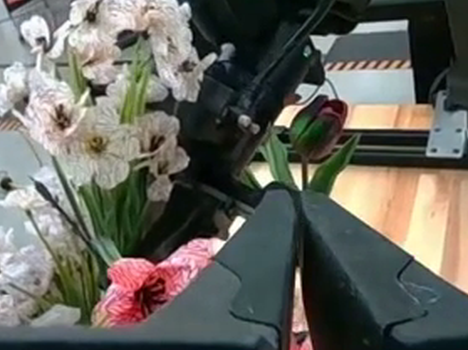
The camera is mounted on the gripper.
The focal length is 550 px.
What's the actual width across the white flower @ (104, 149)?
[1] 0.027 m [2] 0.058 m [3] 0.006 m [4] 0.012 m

[1] 0.027 m

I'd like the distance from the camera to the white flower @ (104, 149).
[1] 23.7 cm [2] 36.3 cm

[1] 23.7 cm

